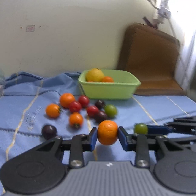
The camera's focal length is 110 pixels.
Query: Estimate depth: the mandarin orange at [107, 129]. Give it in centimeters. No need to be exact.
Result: 14 centimeters
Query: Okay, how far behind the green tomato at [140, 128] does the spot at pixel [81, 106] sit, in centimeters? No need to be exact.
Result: 7 centimeters
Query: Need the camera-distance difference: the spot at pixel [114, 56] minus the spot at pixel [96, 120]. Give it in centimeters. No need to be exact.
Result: 20 centimeters
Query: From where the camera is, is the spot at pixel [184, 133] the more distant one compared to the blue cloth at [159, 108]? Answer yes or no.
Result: No
